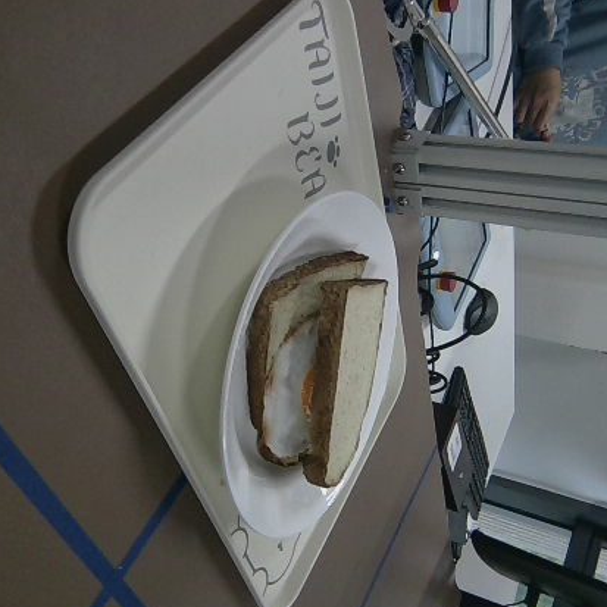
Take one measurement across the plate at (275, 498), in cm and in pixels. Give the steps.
Actual size ≈ 23.8 cm
Edge pixels: (265, 533), (351, 192)
Apparent size = √((351 - 265)² + (533 - 192)²) = 352 px
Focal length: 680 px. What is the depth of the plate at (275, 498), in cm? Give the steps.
Distance = focal length · actual size / apparent size = 680 · 23.8 / 352 = 46.0 cm
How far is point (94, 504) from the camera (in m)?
0.34
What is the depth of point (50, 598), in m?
0.32
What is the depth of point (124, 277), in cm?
31.9
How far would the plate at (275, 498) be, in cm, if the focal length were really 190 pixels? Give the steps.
Distance = focal length · actual size / apparent size = 190 · 23.8 / 352 = 12.8 cm
